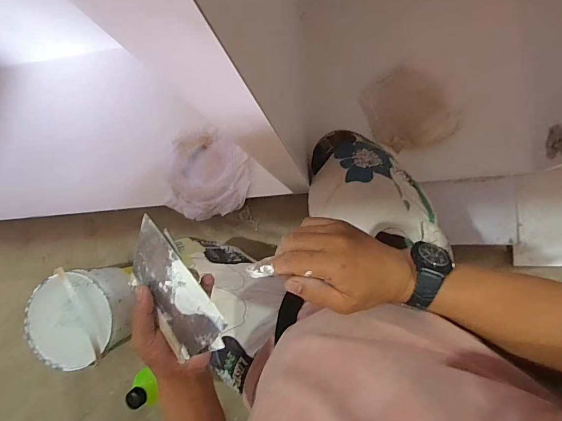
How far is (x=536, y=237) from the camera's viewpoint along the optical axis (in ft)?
2.27

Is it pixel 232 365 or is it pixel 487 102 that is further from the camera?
pixel 487 102

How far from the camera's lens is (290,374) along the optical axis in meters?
0.35

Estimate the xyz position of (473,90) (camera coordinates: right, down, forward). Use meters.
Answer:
(0.357, -0.223, 0.688)

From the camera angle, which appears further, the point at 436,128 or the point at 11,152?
the point at 11,152

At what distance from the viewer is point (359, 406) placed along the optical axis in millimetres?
277

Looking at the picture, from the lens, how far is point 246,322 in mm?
547

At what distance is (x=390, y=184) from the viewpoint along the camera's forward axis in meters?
0.56

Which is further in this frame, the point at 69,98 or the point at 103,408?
the point at 69,98

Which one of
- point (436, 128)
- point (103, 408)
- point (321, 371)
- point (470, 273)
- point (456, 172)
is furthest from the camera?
point (103, 408)

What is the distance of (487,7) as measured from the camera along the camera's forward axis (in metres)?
0.61

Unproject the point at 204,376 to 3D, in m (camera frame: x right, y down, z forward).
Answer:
(-0.088, 0.192, 0.429)

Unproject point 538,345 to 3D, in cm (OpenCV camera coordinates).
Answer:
(21.4, 11.3, 31.3)

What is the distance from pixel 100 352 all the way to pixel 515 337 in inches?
23.40

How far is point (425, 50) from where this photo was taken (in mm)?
685

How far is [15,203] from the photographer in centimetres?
89.2

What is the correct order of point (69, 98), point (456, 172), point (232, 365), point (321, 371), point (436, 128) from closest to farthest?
point (321, 371), point (232, 365), point (436, 128), point (456, 172), point (69, 98)

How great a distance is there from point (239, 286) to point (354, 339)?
279 mm

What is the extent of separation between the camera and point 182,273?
368 millimetres

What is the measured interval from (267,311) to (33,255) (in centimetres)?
63.8

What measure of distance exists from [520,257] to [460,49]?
1.307 ft

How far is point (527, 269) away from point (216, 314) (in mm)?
631

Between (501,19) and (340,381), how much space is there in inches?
25.09
